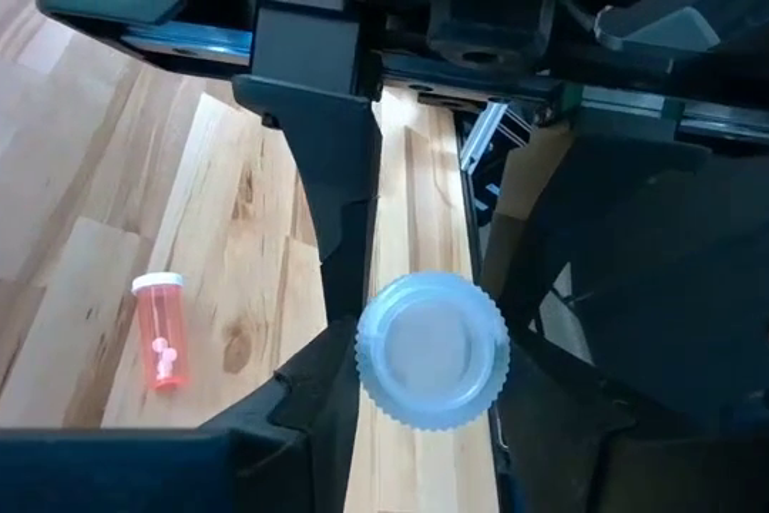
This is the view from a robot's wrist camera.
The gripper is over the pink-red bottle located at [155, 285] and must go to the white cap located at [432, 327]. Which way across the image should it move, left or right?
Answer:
right
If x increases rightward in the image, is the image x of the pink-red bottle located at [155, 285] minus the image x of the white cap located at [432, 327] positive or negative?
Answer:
negative
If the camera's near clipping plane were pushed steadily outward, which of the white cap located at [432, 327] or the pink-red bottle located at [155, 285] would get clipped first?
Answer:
the white cap
